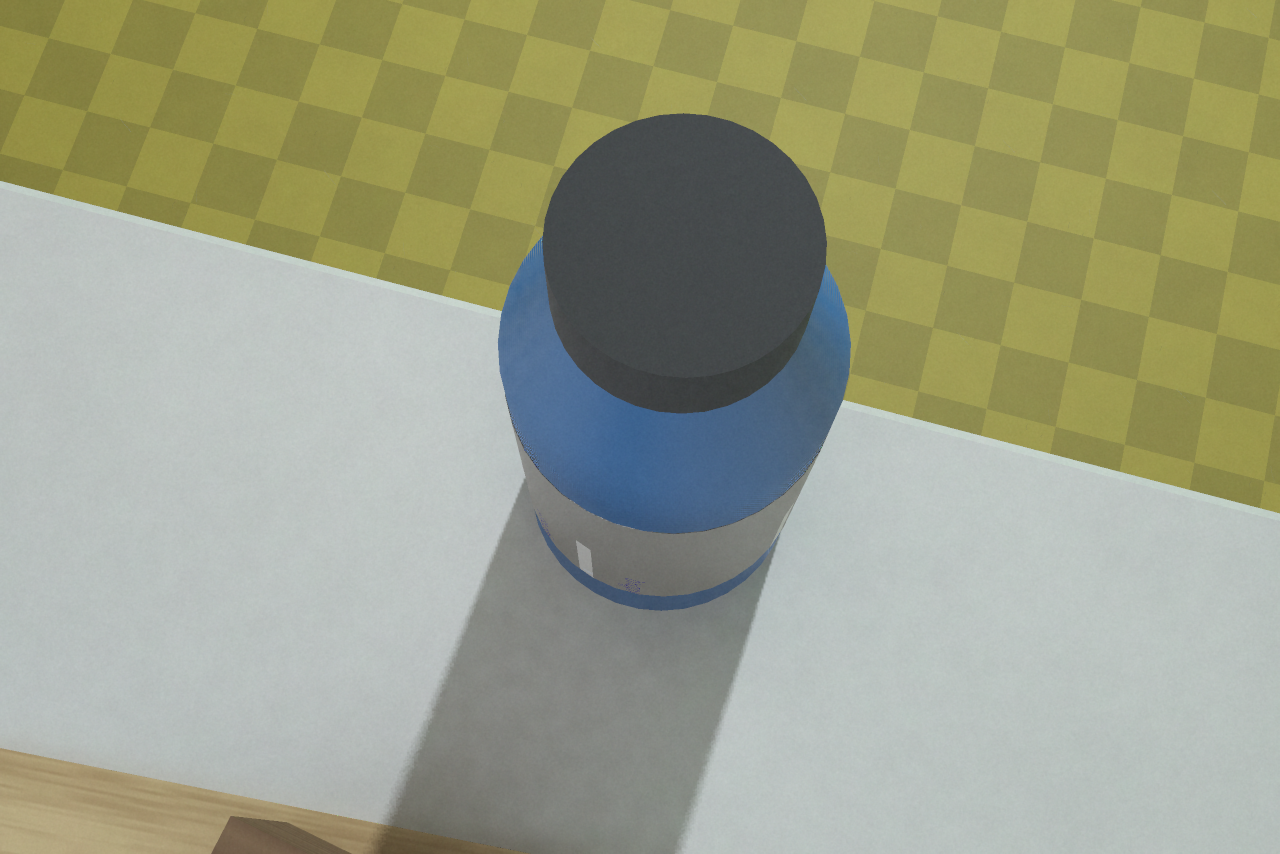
Estimate the camera's range to the bottle located at <673, 358>. Give it in millimetres. Answer in a sentence.
Answer:
The camera sees the bottle located at <673, 358> at a depth of 156 millimeters.
If you measured straight from the bottle located at <673, 358> to point <489, 345> with a ruler, what would you get, in millimetres? Answer in a sentence.
Answer:
The Euclidean distance from the bottle located at <673, 358> to point <489, 345> measures 116 millimeters.
depth check: point <590, 454> beyond point <489, 345>?
Answer:
No.
Give me the range from the camera to point <766, 125>. Give it in millimetres. Answer in a sentence.
Answer:
Point <766, 125> is at a depth of 1074 millimeters.
